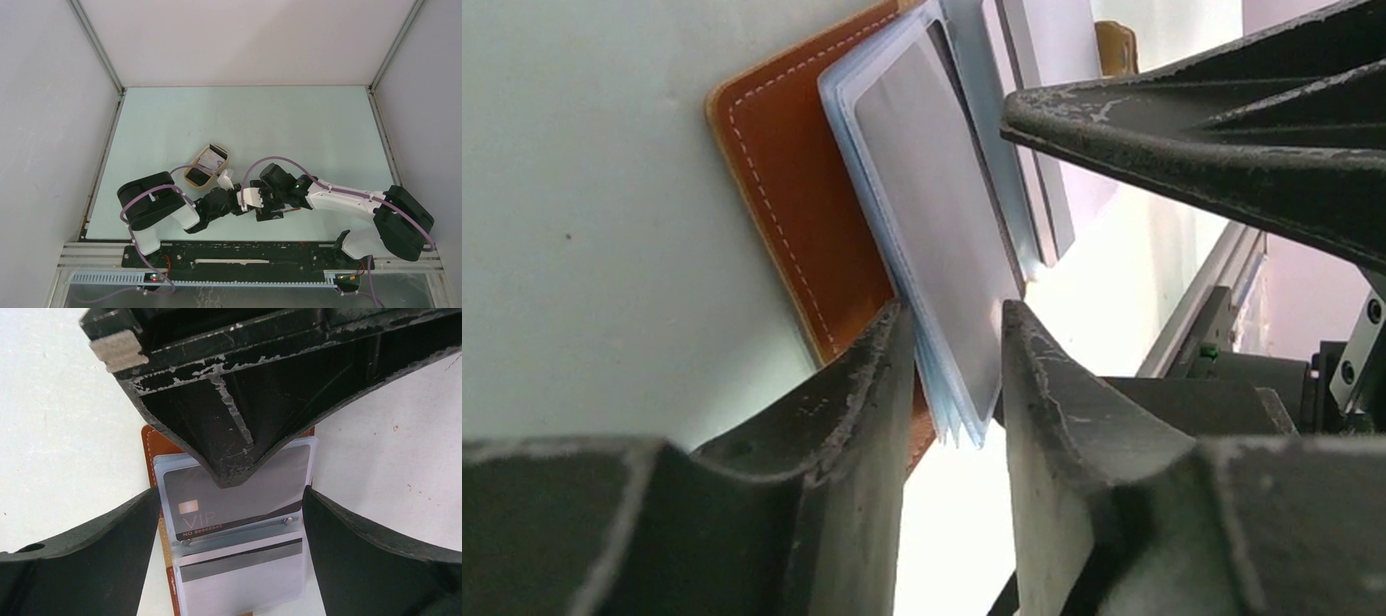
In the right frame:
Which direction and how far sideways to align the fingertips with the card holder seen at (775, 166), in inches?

left: 1.4

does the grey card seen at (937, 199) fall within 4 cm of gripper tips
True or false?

True.

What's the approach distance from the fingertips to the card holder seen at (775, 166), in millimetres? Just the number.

13

